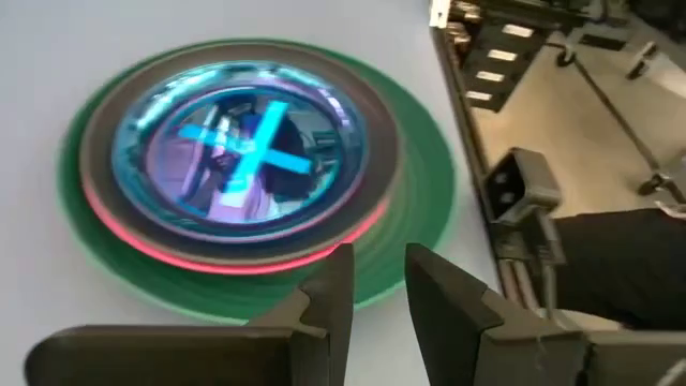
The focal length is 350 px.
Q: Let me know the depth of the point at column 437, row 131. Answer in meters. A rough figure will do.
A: 0.27 m.
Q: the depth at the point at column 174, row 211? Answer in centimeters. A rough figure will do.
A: 19 cm.
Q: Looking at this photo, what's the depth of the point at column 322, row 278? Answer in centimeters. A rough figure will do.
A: 8 cm.
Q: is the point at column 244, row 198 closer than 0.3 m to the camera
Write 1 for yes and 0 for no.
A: 1
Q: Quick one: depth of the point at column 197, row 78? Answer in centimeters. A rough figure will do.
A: 25 cm.
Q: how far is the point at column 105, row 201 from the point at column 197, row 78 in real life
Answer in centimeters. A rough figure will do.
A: 11 cm.
